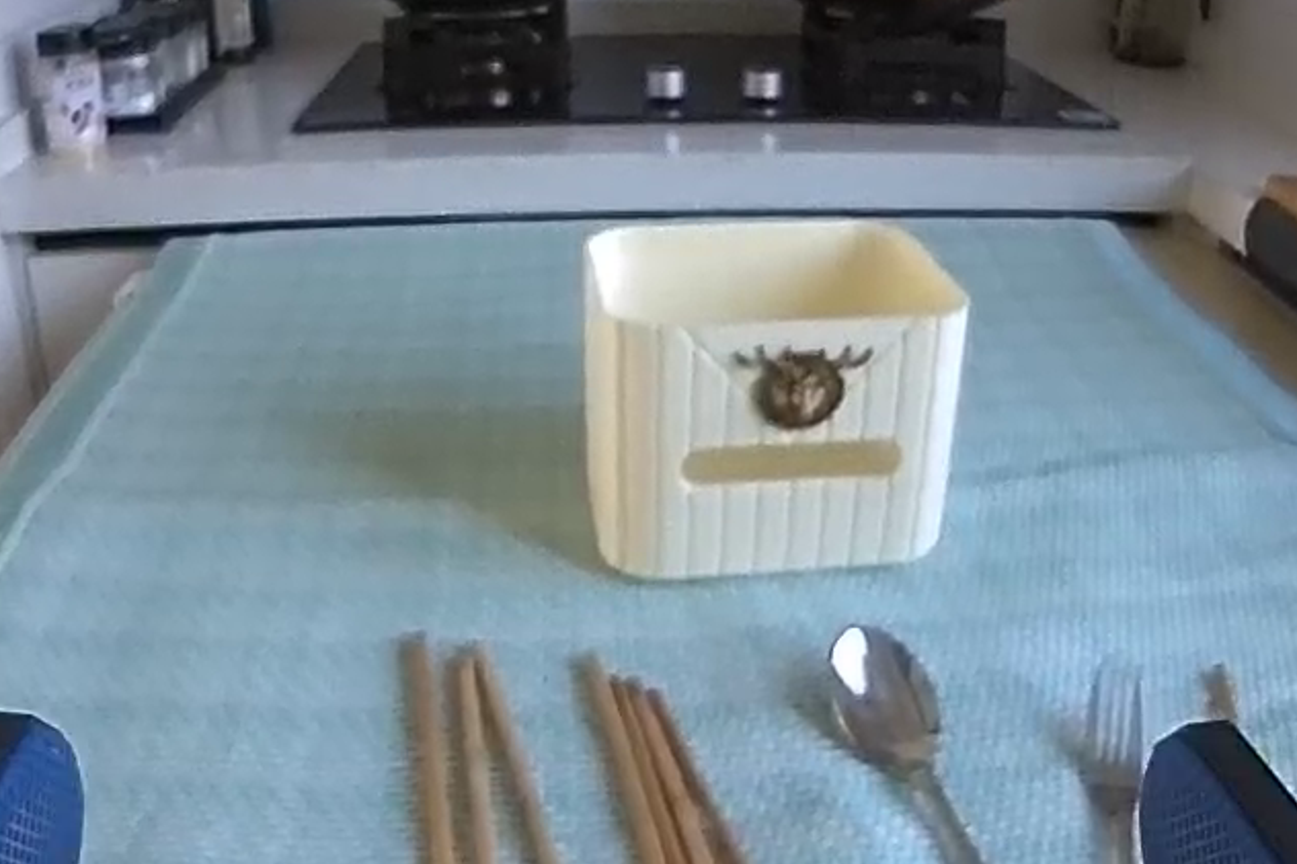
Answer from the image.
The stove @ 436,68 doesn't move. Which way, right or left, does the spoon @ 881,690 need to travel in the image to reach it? left
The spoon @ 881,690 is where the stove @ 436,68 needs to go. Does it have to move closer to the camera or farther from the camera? closer
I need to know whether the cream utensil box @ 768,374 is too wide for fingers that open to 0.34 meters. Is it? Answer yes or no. no
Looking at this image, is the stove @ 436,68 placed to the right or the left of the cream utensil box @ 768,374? left
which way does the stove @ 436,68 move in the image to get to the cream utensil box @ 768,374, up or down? down
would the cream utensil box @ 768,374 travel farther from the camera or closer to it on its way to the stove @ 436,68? farther
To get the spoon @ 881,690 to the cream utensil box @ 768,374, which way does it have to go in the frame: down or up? up
